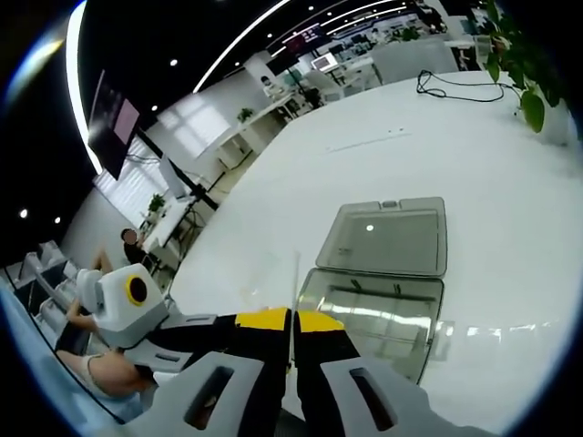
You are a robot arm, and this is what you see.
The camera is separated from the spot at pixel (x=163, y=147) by 3.7 metres.
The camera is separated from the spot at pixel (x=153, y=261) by 2.7 metres.
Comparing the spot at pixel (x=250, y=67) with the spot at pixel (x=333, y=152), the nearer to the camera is the spot at pixel (x=333, y=152).
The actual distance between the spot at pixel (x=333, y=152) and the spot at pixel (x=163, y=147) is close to 4.8 metres.
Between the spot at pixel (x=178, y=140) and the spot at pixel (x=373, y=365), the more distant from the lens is the spot at pixel (x=178, y=140).
